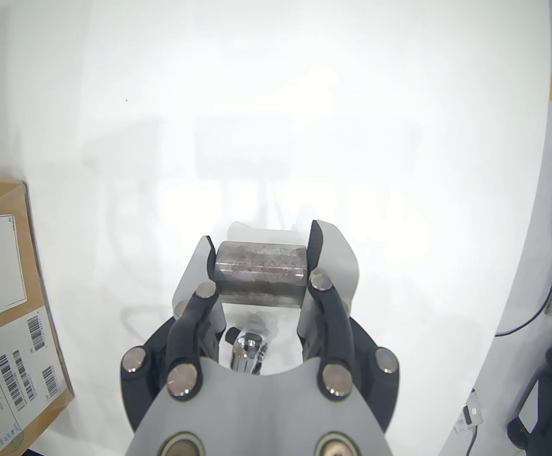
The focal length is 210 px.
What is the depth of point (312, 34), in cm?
11.7
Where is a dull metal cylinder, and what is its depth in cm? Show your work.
Position in the image: (252, 273)
Endpoints: (258, 304), (262, 243)
Apparent size = √((262 - 258)² + (304 - 243)²) = 61 px
Physical size ≈ 3.3 cm
Depth = focal length · physical size / apparent size = 210 · 3.3 / 61 = 11.4 cm
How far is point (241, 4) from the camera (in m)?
0.116
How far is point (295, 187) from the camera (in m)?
0.138
